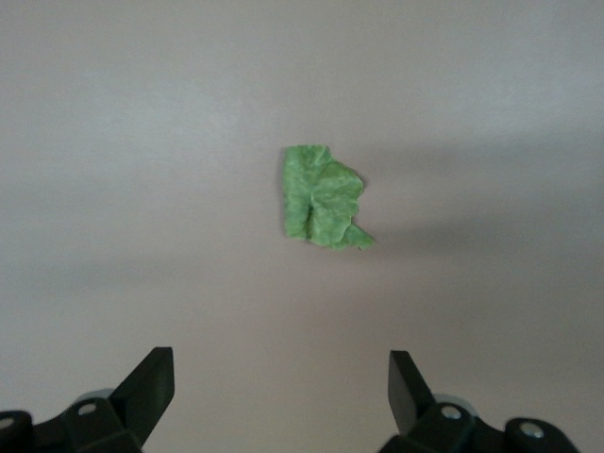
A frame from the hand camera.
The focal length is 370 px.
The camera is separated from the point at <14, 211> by 42.3 centimeters.
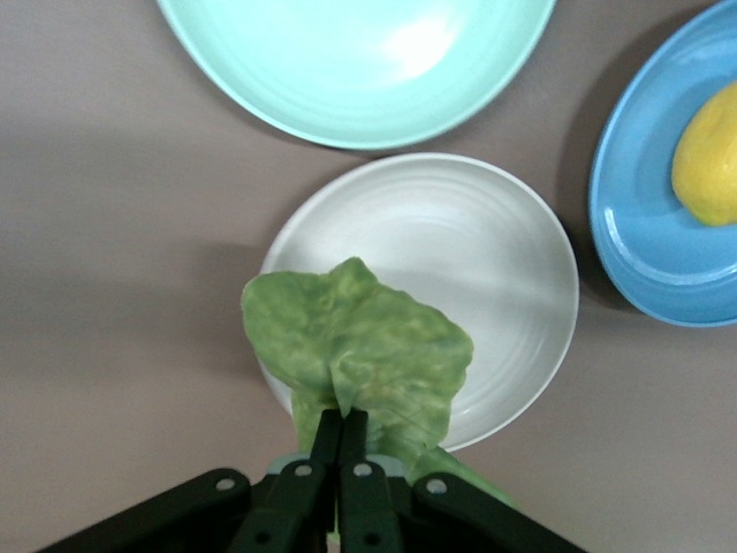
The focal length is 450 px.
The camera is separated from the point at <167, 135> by 23.8 centimeters.
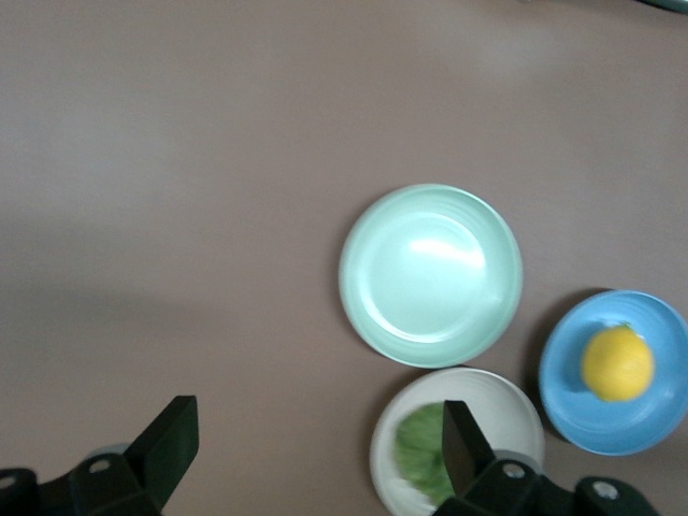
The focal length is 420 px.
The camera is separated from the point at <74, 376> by 43.4 centimeters.
